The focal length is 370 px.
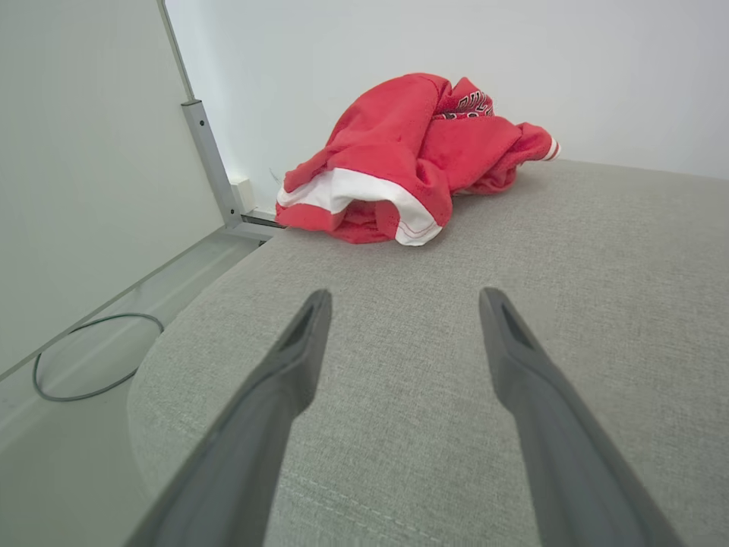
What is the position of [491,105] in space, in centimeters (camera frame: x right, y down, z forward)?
(12.7, -16.7, 36.1)

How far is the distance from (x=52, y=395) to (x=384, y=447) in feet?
2.523

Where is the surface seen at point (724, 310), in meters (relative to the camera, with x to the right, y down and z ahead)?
(0.232, 0.023, 0.209)

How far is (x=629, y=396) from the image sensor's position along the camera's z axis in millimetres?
185

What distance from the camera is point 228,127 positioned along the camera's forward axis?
0.965m

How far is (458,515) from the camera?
167mm

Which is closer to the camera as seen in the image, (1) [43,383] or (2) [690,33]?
(2) [690,33]

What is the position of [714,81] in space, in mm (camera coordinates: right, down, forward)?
(497, -276, 468)

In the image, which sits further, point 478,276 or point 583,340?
point 478,276

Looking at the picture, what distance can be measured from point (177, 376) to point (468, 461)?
20.4 centimetres

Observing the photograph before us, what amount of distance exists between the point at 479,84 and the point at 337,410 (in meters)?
0.620

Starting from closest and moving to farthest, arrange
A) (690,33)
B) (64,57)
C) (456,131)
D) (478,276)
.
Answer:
(478,276) → (456,131) → (690,33) → (64,57)

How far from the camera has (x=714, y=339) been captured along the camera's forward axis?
0.196 meters

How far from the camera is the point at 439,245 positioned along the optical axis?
12.31 inches

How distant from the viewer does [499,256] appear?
0.942 ft

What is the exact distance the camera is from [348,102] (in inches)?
30.30

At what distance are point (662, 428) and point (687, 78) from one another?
1.878ft

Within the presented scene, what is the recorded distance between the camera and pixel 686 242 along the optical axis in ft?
0.866

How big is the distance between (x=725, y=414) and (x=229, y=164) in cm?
108.6

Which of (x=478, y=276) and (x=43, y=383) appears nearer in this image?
(x=478, y=276)

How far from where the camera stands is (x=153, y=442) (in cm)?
24.5

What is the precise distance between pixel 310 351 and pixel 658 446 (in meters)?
0.190

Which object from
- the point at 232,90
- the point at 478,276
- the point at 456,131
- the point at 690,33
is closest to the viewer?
the point at 478,276
